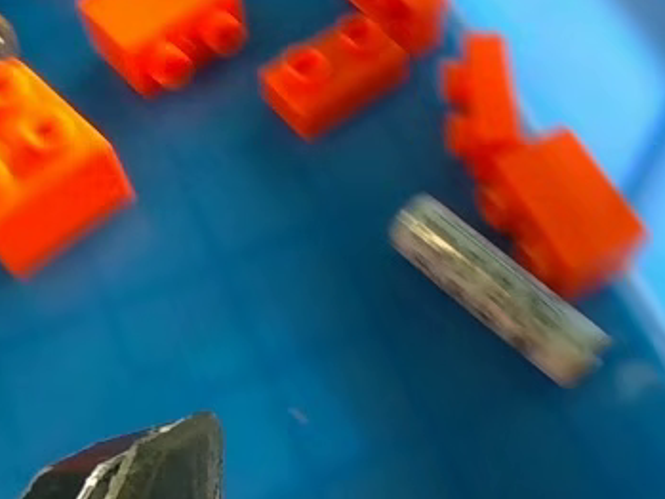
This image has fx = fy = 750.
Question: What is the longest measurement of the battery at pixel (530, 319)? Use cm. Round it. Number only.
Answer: 5

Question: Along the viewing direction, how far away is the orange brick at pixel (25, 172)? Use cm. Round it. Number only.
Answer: 14

